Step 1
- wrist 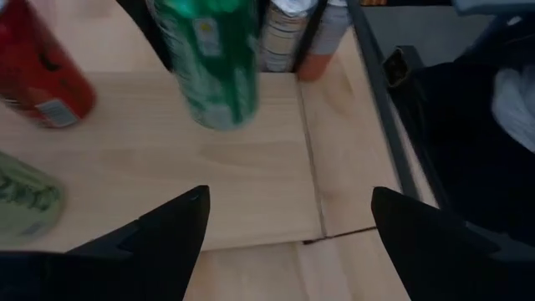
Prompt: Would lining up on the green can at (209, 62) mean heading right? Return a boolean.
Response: false

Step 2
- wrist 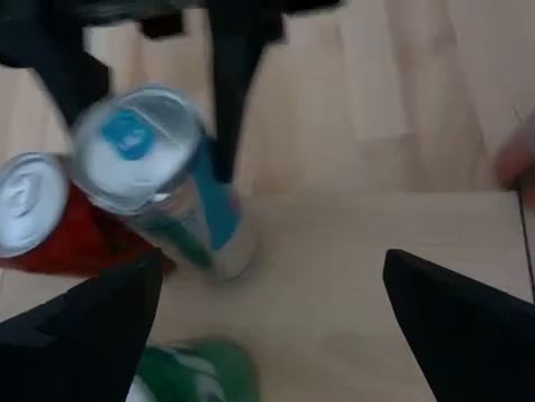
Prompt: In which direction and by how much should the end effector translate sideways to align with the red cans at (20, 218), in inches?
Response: 4.7 in left

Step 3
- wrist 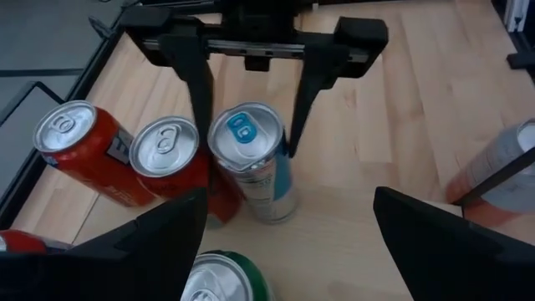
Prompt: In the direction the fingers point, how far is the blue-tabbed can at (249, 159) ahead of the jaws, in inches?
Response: 2.6 in

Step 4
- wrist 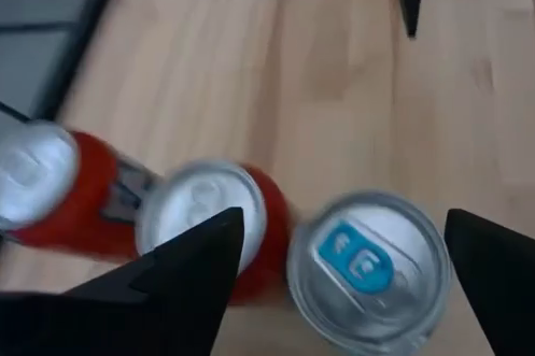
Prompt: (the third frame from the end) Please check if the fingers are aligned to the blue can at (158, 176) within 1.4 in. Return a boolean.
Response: false

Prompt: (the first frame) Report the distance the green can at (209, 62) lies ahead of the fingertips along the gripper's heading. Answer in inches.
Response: 3.9 in

